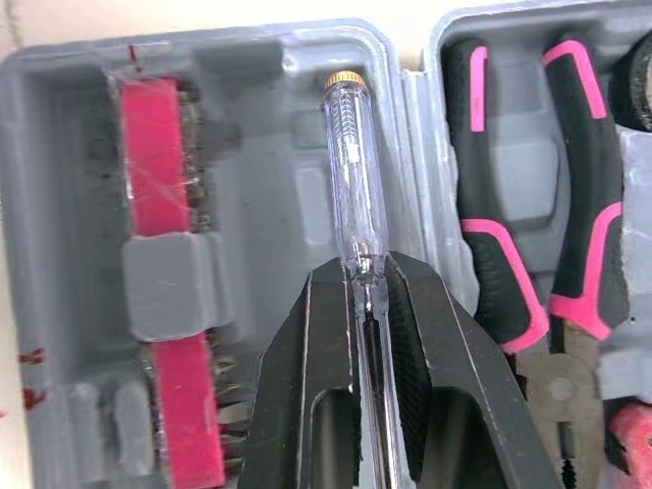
At what distance from the camera does the point at (510, 205) appear, in cm? Tell me briefly. Answer: The estimated depth of the point at (510, 205) from the camera is 13.0 centimetres.
what is distance of the point at (413, 350) to the camera
[cm] Tell me briefly. Answer: The estimated depth of the point at (413, 350) from the camera is 6.4 centimetres.
Say the depth of the point at (468, 158). [cm] Tell me briefly. Answer: The point at (468, 158) appears at a camera distance of 12.2 centimetres.
Could you estimate how far the point at (294, 105) is from the camera, in cm? Tell me briefly. Answer: From the lens, the point at (294, 105) is about 12.5 centimetres away.
How far does the point at (142, 199) lie from the point of view of this shot, in cm? Tell me briefly. Answer: Along the camera's viewing axis, the point at (142, 199) is 11.4 centimetres out.
What's the range from the camera to the point at (41, 29), in cm? Tell me briefly. Answer: From the viewpoint of this photo, the point at (41, 29) is 12.4 centimetres away.
